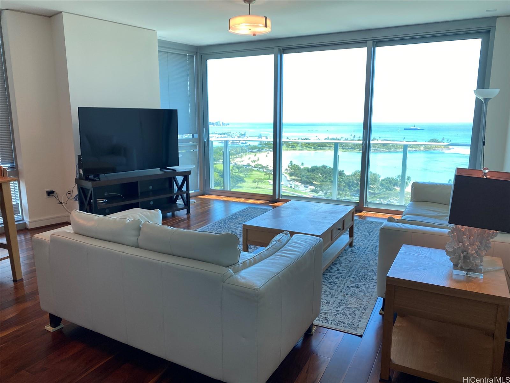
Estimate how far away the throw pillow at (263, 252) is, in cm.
204.7
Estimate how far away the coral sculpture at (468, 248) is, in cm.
186.0
